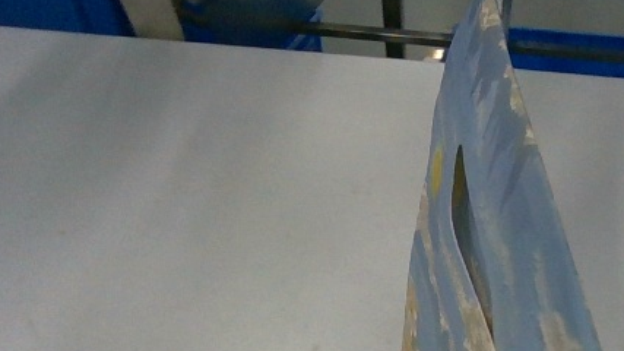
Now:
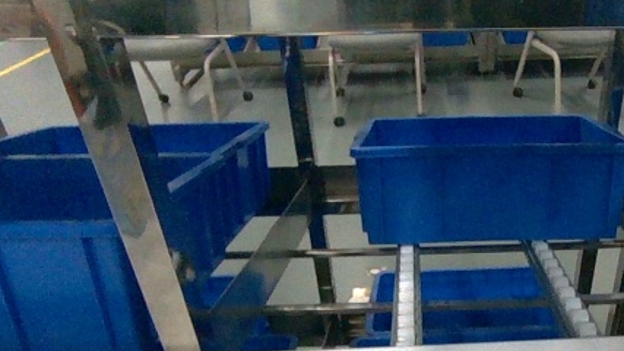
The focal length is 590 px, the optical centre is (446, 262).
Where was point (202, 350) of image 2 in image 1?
[186, 38]
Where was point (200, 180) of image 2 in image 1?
out of view
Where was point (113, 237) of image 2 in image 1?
out of view
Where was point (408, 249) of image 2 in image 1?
out of view
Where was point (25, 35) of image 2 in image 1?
out of view
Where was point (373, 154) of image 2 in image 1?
out of view
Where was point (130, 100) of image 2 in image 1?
out of view
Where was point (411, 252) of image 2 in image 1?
out of view
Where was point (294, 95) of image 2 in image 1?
out of view
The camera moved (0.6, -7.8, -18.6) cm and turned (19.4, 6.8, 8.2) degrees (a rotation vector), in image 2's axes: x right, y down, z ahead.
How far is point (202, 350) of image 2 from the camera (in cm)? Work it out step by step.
In image 1: (186, 38)
Lens distortion: small
Without the rotation = (186, 38) rotated by (-19.4, -6.8, -8.2) degrees = (100, 284)
Parallax in x = 100 - 202 = -102 px
Pixels from centre = 100 - 446 = -346 px
Depth = (focal length × move right - pixels from centre × move ahead) / parallax = (590 × 0.6 - (-346) × (-18.6)) / (-102) = (354 - 6435.6) / (-102) = -6081.6 / (-102) = 59.6 cm
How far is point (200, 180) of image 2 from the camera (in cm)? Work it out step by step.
In image 1: out of view, so can't triangulate
Depth ≈ 82.3 cm
